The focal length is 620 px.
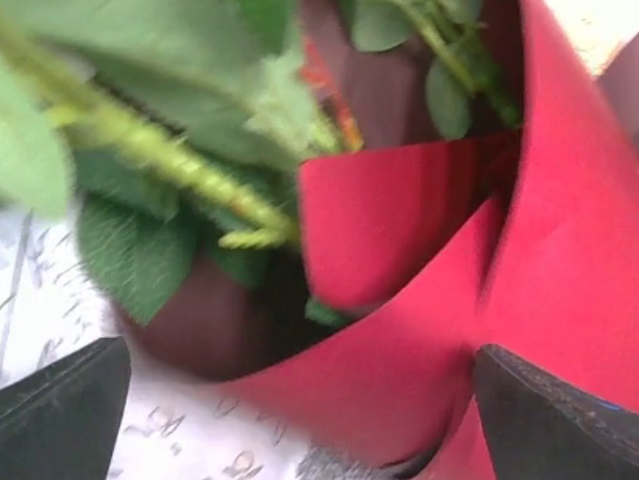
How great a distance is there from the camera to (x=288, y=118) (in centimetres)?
14.6

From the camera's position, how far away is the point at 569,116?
162mm

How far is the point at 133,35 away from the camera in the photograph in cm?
11.3

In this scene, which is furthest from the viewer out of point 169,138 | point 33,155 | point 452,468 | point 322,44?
point 322,44

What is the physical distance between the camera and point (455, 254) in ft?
0.47

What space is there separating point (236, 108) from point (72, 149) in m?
0.04

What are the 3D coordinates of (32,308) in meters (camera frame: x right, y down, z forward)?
(-0.074, 0.018, 0.154)

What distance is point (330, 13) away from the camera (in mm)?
205

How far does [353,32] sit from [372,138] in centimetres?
3.5

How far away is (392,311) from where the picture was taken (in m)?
0.14

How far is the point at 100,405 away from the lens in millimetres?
129

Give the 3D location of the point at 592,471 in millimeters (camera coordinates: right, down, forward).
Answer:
(40, 34, 89)

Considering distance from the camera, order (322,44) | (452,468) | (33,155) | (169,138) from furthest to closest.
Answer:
(322,44) > (452,468) > (169,138) > (33,155)

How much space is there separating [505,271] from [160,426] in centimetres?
10.1

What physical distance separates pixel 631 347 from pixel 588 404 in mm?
80

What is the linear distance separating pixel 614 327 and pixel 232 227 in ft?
0.35

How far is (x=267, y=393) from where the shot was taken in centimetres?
14.7

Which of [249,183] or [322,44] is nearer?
[249,183]

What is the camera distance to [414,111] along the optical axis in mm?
217

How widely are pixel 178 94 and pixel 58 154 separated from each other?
3.4 cm

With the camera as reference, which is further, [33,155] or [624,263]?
[624,263]

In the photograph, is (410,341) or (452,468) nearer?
(410,341)

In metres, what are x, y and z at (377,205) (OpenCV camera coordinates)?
(0.013, -0.008, 0.145)
